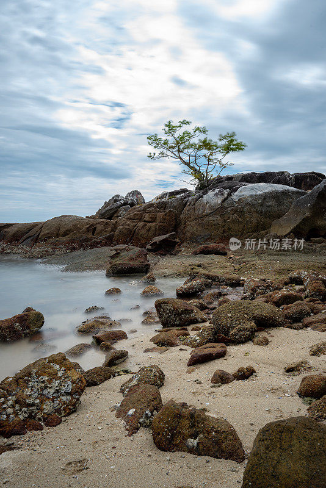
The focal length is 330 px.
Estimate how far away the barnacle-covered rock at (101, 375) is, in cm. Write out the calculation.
Edges: (85, 380), (114, 370)
Actual span ≈ 35.1 cm
Apparent span = √((114 - 85)² + (380 - 370)²) = 31 px
Depth = focal length × actual span / apparent span = 330 × 35.1 / 31 = 373.6 cm
